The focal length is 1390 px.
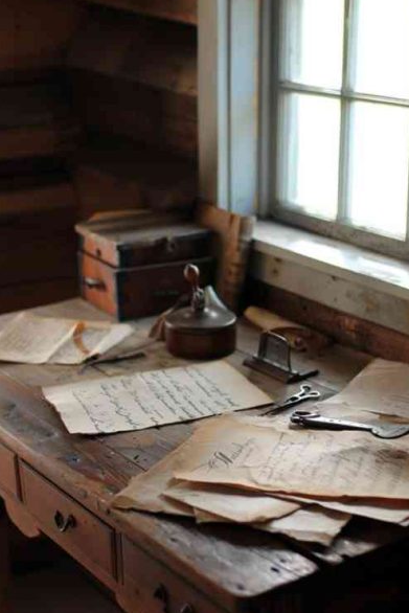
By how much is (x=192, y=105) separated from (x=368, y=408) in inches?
46.0

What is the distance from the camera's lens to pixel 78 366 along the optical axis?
272 cm

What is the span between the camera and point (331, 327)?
2898 millimetres

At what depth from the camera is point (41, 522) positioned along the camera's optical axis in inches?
99.1

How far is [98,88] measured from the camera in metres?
3.71

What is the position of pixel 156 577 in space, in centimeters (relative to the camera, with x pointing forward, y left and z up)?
(208, 7, -41)

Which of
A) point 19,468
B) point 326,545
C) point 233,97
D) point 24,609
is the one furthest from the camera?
point 24,609

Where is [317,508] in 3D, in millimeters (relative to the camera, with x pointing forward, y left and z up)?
(1995, -162, -291)

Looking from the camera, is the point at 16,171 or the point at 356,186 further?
the point at 16,171

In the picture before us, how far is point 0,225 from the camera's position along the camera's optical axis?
3753 mm

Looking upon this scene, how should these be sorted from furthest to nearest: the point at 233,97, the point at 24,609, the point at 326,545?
the point at 24,609 → the point at 233,97 → the point at 326,545

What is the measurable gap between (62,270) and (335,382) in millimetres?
1439

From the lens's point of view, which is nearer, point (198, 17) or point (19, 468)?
point (19, 468)

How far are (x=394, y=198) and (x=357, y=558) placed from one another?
3.59 feet

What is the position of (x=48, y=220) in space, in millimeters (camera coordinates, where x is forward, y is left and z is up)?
(3812, 426, 235)

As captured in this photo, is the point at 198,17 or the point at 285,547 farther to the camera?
the point at 198,17

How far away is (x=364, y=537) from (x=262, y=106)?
1440 mm

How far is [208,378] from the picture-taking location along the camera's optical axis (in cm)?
258

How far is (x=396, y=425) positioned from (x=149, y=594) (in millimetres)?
491

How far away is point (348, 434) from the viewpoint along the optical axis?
2239mm

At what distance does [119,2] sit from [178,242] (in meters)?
0.79

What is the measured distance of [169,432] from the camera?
7.75 ft

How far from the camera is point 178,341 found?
2712 millimetres
